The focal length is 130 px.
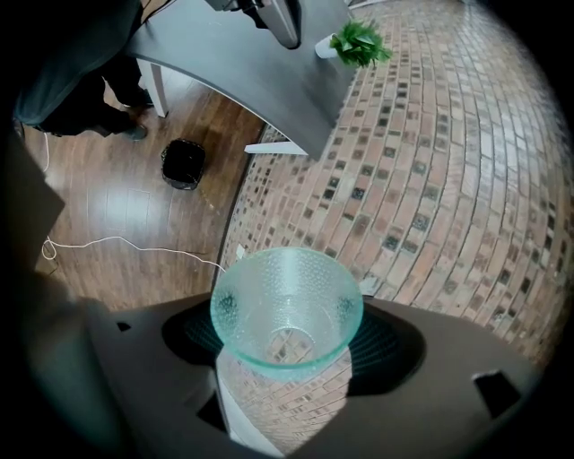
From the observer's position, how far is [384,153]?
0.41 meters

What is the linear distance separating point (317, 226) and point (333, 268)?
1.678 feet

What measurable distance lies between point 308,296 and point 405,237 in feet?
1.46

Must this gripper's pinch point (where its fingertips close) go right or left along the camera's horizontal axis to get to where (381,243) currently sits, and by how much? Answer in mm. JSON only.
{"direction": "right", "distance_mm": 322}

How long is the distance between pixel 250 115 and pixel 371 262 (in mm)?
1295

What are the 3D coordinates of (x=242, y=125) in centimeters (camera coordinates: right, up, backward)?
(-36.3, 81.1, -92.3)

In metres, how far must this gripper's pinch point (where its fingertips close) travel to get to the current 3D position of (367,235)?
0.44

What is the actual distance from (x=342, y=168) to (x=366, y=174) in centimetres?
10.9

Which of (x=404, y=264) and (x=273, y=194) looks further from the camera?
(x=273, y=194)

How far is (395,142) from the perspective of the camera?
0.38 m

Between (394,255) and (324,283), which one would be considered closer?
(324,283)

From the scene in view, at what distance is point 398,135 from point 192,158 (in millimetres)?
1103

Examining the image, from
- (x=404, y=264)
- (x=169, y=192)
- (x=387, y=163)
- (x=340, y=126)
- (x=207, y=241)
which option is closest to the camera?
(x=404, y=264)

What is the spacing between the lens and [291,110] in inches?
16.02

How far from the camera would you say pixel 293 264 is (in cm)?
9.2

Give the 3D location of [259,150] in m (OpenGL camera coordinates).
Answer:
(-0.200, 0.547, -0.893)

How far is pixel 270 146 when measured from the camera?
31.77 inches

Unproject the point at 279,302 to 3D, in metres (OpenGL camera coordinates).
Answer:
(-0.006, -0.058, -0.094)

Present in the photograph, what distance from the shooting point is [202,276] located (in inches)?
47.87

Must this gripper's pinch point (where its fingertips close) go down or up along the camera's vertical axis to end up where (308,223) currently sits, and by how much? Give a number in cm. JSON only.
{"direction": "up", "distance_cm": 6.4}

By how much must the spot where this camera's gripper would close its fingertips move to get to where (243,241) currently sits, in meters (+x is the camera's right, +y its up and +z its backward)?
(-0.318, -0.062, -0.865)

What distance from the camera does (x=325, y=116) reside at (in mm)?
506

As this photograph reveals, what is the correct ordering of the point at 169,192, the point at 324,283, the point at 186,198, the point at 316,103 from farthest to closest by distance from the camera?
1. the point at 186,198
2. the point at 169,192
3. the point at 316,103
4. the point at 324,283

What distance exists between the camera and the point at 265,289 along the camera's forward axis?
0.09m

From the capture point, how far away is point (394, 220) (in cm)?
37.9

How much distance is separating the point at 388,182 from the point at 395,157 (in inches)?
4.05

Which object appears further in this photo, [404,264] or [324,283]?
[404,264]
